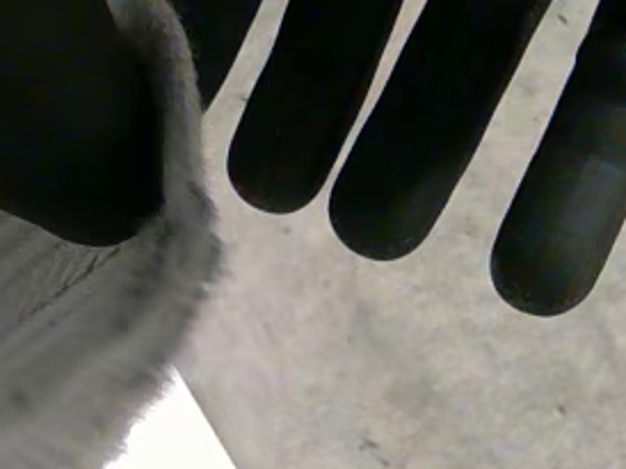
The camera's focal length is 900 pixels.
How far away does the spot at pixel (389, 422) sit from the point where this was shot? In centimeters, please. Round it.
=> It's roughly 69cm from the lens.
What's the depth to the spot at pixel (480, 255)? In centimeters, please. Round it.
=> That's 66cm.
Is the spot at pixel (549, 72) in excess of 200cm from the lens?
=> no
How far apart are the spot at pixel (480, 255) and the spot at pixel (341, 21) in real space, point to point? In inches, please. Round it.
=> That's roughly 21in.
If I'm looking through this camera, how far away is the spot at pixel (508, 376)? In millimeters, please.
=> Estimated at 663mm.
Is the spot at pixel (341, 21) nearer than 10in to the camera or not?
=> yes
